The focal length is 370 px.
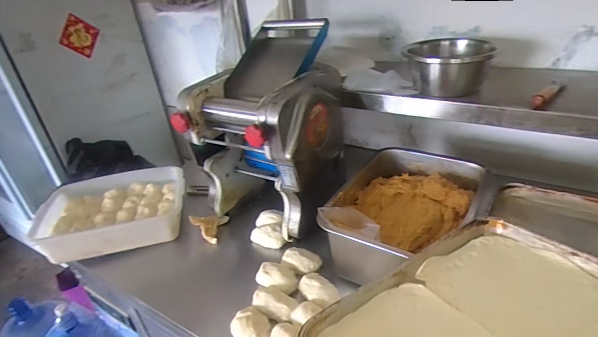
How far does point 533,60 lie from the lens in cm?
89.2

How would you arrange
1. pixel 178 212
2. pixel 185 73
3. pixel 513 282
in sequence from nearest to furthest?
pixel 513 282 → pixel 178 212 → pixel 185 73

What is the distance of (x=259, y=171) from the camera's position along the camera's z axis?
1.040 metres

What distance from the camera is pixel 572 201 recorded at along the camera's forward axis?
67.9 cm

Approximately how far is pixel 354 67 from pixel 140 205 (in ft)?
2.247

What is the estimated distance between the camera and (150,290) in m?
0.971

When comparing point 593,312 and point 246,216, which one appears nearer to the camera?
point 593,312

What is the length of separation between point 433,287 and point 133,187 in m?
0.879

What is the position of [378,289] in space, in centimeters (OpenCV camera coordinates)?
(10.7, 16.1, 49.4)

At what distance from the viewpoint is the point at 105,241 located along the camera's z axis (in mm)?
858

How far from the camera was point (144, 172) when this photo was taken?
1.145m

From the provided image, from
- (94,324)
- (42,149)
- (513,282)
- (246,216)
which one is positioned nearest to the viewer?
(513,282)

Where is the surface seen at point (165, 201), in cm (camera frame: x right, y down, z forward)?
(-37.1, 9.0, 102.5)

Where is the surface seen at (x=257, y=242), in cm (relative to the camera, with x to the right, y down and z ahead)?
(-10.3, 18.2, 91.0)

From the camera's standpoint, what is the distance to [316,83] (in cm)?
79.6

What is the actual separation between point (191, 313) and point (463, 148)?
0.903m

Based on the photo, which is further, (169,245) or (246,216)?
(246,216)

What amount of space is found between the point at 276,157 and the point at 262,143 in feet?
0.171

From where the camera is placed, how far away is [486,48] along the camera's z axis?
30.84 inches

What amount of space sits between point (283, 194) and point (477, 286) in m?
0.438

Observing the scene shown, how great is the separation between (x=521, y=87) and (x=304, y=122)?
0.468m

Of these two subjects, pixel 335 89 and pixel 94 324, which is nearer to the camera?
pixel 335 89

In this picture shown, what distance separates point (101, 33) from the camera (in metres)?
1.584
